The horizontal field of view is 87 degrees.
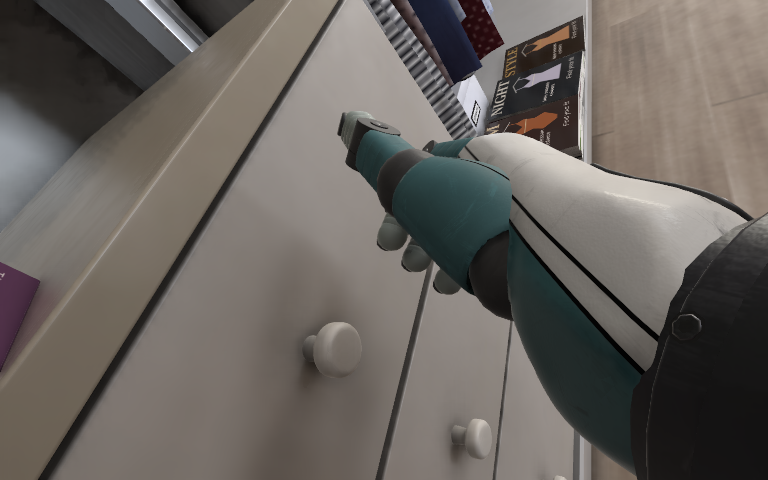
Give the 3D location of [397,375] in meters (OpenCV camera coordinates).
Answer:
(0.009, 0.093, 0.280)

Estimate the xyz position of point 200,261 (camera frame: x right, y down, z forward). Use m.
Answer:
(-0.081, 0.010, 0.181)

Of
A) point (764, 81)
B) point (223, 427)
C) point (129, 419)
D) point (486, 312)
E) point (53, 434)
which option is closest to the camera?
point (53, 434)

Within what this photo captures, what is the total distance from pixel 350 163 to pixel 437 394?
228 mm

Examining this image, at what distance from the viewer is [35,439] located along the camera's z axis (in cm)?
12.6

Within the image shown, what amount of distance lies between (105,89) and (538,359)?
0.783m

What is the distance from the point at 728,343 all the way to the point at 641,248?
0.072ft

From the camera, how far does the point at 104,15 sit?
494 mm

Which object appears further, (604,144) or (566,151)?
(604,144)

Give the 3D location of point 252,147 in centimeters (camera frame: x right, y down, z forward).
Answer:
(-6.8, -4.8, 21.2)

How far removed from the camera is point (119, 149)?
291 millimetres

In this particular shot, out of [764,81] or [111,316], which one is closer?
[111,316]

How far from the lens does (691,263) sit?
0.056 metres

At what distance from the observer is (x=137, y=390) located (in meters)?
0.155

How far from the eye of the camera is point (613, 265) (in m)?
0.062

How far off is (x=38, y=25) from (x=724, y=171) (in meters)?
1.158

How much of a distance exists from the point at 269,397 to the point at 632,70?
1.203m

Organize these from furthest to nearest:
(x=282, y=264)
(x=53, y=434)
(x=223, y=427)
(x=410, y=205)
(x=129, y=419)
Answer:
(x=282, y=264), (x=223, y=427), (x=129, y=419), (x=53, y=434), (x=410, y=205)

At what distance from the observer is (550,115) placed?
93.4cm

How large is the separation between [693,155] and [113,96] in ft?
3.488

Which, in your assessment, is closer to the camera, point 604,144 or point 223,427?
point 223,427

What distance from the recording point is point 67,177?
0.414 meters

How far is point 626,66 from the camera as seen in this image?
1062 mm
